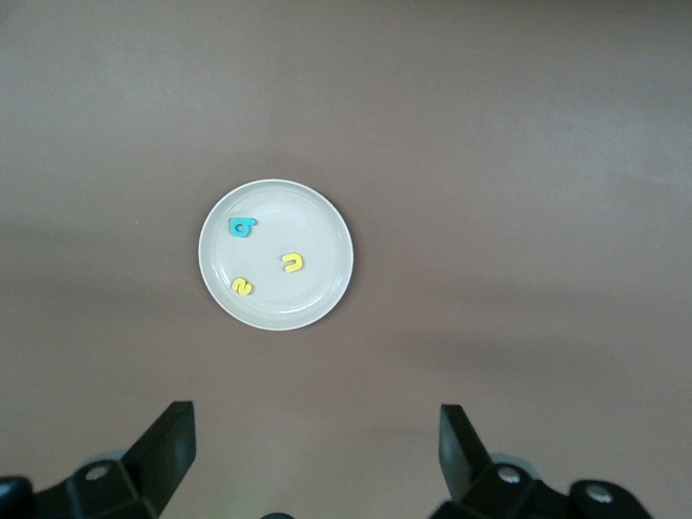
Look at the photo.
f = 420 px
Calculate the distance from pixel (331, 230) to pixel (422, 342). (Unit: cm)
approx. 20.3 cm

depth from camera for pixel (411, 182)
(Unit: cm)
approx. 54.3 cm

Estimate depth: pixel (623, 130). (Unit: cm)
approx. 52.8 cm

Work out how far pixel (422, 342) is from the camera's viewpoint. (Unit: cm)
approx. 58.9 cm

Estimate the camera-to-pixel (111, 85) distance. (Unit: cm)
approx. 51.9 cm

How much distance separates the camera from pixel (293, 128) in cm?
approx. 52.9 cm

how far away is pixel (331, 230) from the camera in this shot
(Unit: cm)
approx. 54.7 cm

